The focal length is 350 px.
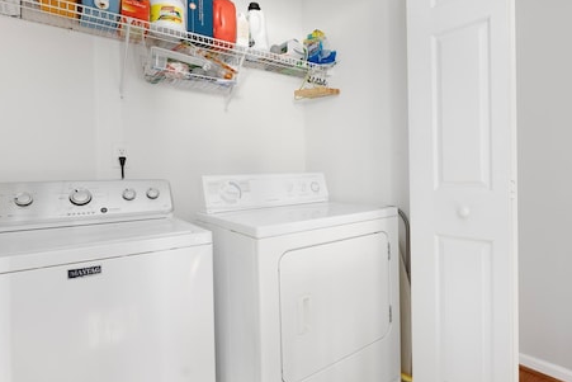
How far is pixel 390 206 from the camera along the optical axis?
1960mm

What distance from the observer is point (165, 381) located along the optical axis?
4.28 ft

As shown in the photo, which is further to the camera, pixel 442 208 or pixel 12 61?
pixel 12 61

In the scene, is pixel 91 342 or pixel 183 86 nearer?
pixel 91 342

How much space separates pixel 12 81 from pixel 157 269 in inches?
46.1

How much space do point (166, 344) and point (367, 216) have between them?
0.97 m

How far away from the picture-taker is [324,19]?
237cm

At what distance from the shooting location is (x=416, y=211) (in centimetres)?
151

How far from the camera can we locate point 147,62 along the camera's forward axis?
1875 millimetres

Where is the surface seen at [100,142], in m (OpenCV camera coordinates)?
(-0.92, -0.25, 1.90)

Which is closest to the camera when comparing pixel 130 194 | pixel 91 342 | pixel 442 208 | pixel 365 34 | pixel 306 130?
pixel 91 342

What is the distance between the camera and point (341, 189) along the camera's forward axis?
7.50ft

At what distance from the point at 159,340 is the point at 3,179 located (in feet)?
3.47

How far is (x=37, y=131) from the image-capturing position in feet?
5.83

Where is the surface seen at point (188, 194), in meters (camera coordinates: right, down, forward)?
(-0.55, 0.02, 2.14)

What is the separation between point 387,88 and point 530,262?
1285 mm

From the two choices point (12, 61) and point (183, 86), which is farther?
point (183, 86)

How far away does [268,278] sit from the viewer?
136cm

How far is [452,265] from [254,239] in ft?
2.71

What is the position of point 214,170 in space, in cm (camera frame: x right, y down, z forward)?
(-42, -13, 223)

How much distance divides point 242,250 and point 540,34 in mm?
1889

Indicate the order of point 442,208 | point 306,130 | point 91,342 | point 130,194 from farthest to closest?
point 306,130, point 130,194, point 442,208, point 91,342

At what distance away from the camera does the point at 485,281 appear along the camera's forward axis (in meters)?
1.29
